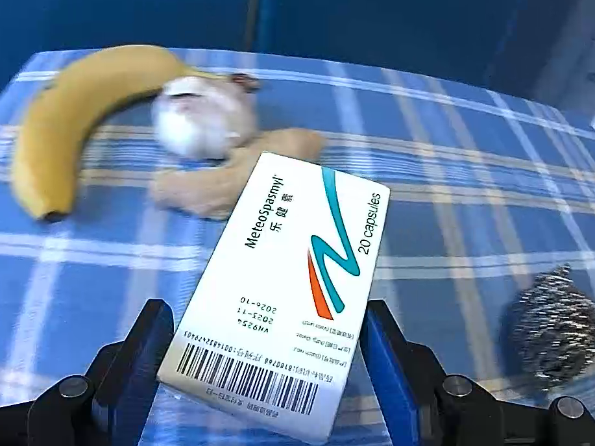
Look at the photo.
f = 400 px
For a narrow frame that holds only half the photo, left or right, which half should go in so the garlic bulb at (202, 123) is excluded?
right
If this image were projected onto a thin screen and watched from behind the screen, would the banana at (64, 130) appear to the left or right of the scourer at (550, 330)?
right
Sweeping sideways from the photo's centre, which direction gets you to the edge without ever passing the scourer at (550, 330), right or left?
left
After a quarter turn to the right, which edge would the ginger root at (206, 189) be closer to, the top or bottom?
top
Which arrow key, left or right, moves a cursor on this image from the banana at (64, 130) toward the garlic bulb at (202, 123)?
right
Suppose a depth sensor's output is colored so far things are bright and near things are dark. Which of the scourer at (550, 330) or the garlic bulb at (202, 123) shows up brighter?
the garlic bulb
